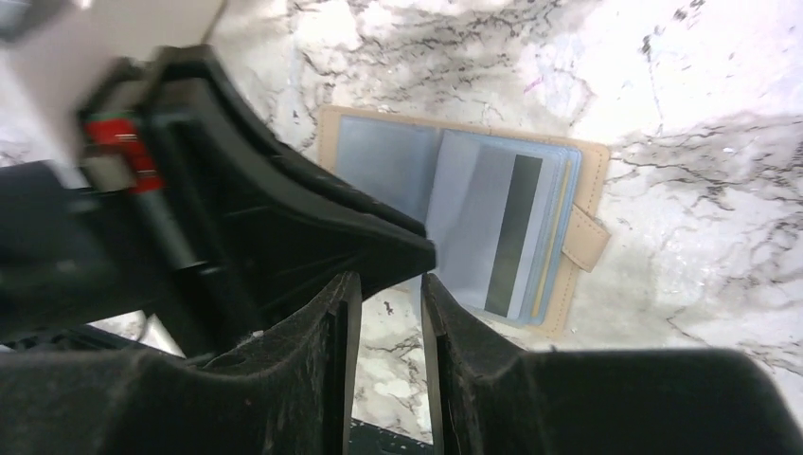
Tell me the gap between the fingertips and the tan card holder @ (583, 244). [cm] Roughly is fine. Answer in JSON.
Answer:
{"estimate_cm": 12}
